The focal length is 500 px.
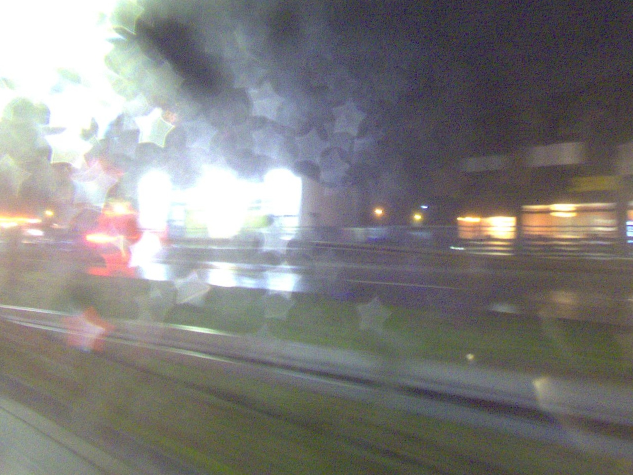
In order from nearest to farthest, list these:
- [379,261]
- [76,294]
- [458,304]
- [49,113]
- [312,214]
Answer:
[458,304]
[76,294]
[49,113]
[379,261]
[312,214]

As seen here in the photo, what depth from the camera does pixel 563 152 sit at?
80.0ft

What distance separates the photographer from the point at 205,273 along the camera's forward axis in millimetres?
15572

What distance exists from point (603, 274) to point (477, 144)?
14.9 m

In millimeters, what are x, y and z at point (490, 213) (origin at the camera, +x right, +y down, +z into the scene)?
(8966, -1240, 26111)

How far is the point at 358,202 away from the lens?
46470 millimetres

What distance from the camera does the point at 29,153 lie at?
11.1 m

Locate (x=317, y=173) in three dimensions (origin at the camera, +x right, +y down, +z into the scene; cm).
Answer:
(4, -525, 4206)

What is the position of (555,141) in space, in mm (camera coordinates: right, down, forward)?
(11601, -4568, 24538)

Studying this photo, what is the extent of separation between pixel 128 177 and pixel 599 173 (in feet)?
75.0

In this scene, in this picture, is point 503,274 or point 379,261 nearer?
point 503,274

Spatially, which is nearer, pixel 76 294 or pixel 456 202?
pixel 76 294

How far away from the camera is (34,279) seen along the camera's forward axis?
1327 centimetres

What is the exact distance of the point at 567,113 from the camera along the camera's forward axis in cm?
2420

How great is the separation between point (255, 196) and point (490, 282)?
94.3 feet

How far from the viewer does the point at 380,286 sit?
12.1 meters

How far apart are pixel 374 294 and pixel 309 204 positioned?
1121 inches

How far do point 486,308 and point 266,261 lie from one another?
11264 millimetres

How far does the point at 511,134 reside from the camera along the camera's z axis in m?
25.5

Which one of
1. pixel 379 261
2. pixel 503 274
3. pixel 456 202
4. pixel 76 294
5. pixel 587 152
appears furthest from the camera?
pixel 456 202

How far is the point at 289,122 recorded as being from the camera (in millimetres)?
20102

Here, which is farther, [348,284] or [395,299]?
[348,284]

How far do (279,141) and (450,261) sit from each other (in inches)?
312
